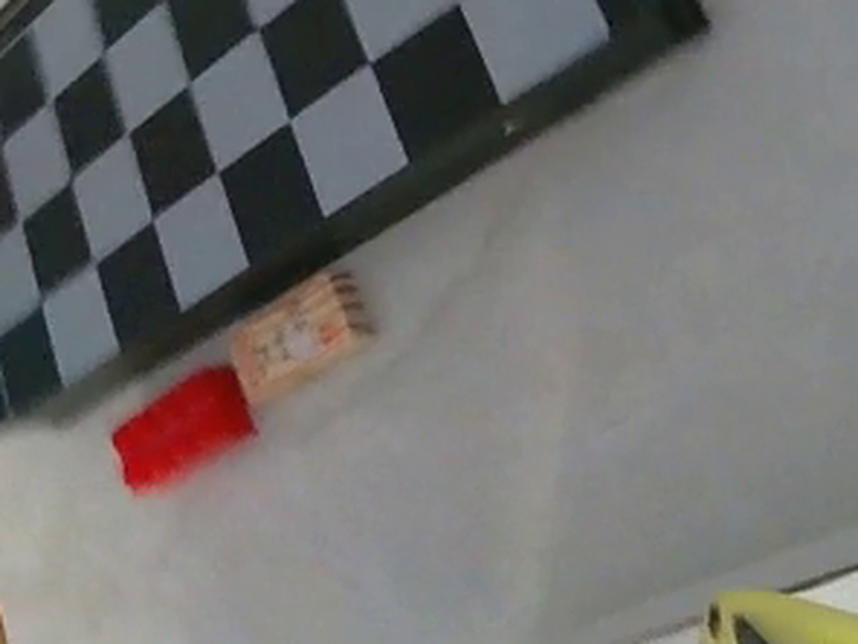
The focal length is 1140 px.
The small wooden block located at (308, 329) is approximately 1.3 inches in width.
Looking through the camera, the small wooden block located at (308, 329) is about 17.2 inches away.
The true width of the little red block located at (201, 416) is 1.3 inches.
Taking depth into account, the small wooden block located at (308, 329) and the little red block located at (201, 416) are 2.5 inches apart.
